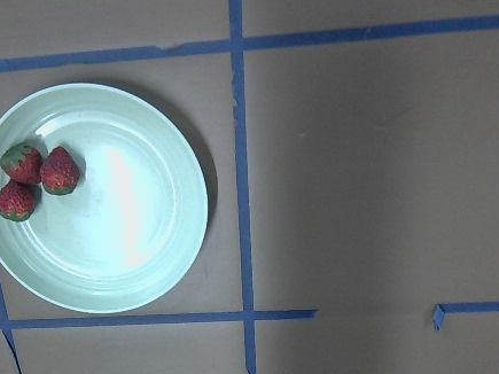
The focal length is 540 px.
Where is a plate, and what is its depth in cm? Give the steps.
Location: (104, 248)
Edge pixels: (91, 84), (91, 312)
Apparent span = 312 - 84 = 228 px
Physical span ≈ 19.7 cm
Depth = focal length * physical span / apparent span = 540 * 19.7 / 228 = 46.7 cm
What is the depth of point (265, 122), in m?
0.44
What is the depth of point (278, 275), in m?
0.48
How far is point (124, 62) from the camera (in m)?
0.43
